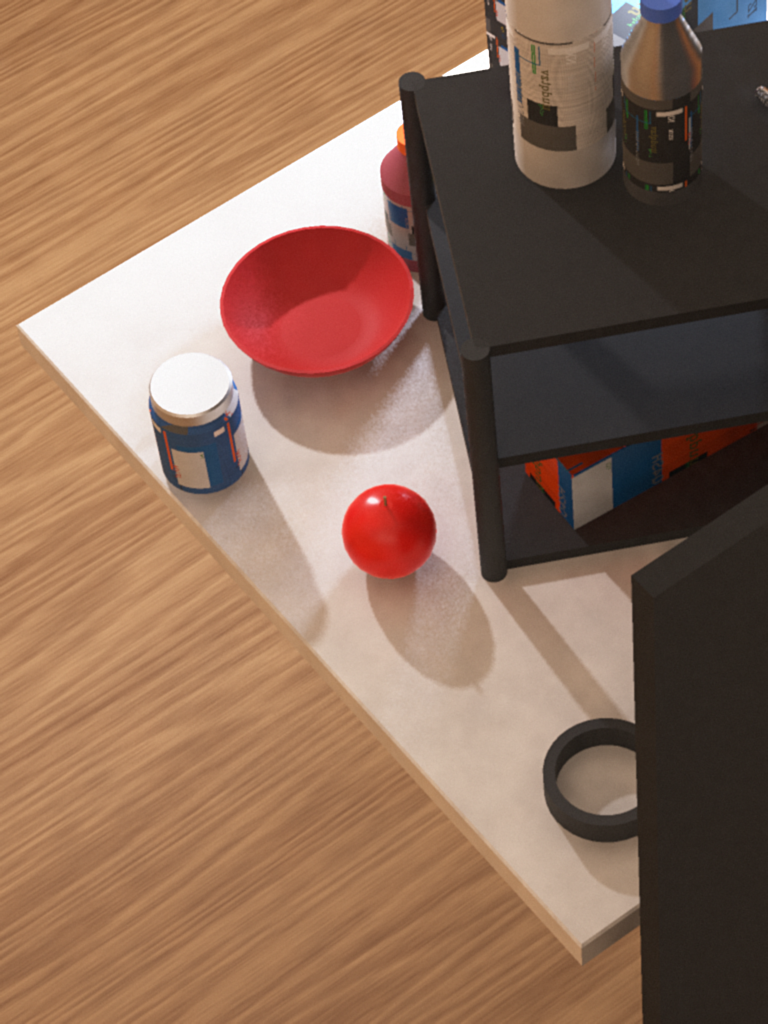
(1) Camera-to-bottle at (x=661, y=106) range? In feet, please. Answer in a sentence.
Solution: Seen from the camera, the bottle at (x=661, y=106) lies at a depth of 7.2 feet.
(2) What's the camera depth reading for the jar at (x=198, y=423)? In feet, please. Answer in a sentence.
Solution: The jar at (x=198, y=423) lies at roughly 7.9 feet from the camera.
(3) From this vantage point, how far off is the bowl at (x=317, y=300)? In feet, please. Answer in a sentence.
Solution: The bowl at (x=317, y=300) lies at roughly 8.5 feet from the camera.
